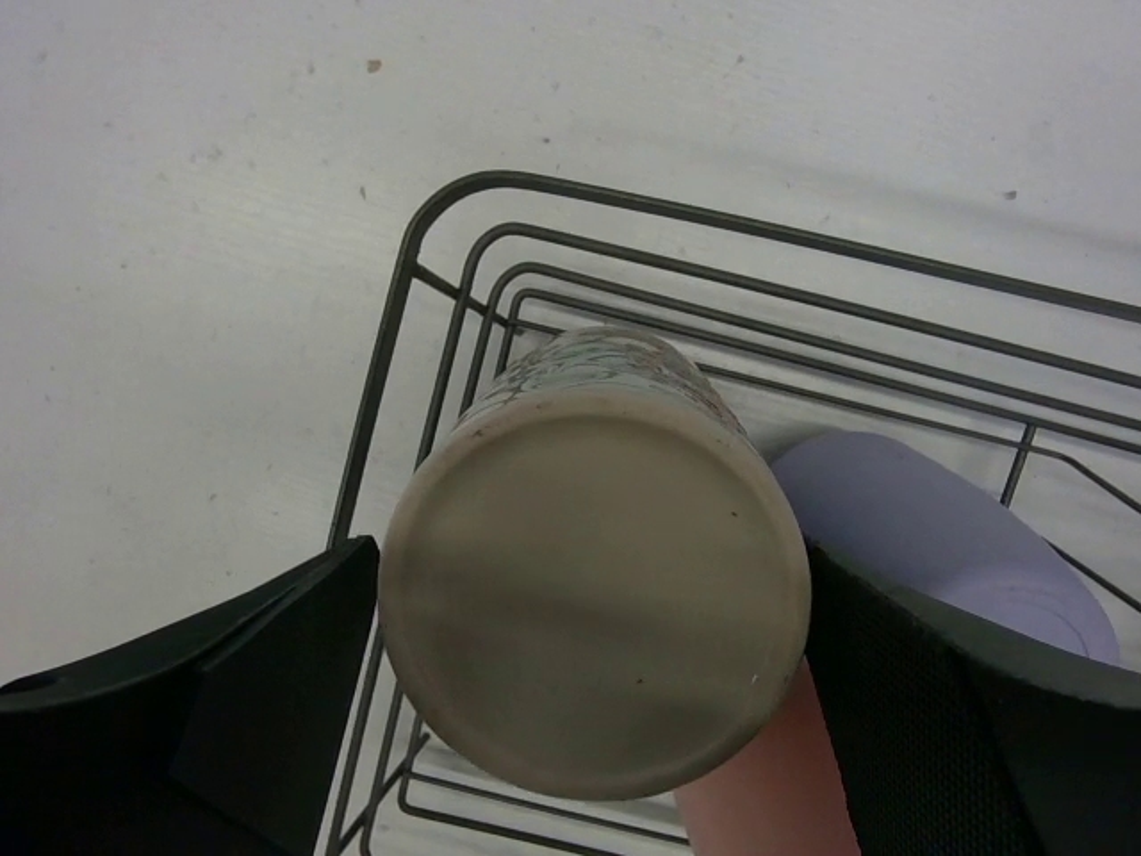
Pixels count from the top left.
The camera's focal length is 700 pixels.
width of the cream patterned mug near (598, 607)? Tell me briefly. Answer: Probably around 0.075m.
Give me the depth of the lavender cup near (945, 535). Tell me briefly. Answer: 0.162m.
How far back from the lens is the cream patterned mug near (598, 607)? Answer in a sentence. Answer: It's roughly 0.120m from the lens.
